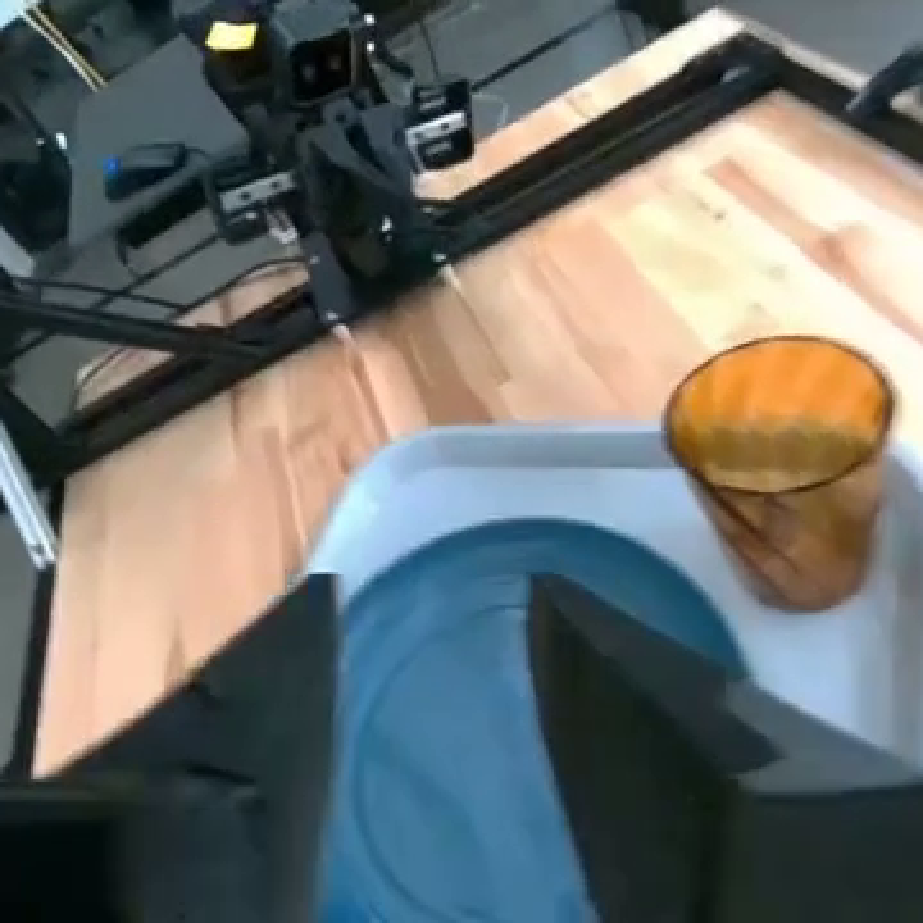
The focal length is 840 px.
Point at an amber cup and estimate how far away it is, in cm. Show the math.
Location: (785, 406)
Edges: (756, 593), (790, 336)
Span in pixels = √((790 - 756)² + (593 - 336)²) = 259 px
Real span ≈ 12.3 cm
Depth = focal length · real span / span in pixels = 840 · 12.3 / 259 = 39.9 cm
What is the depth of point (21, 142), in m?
3.507
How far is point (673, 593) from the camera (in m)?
0.413
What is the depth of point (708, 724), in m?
0.066
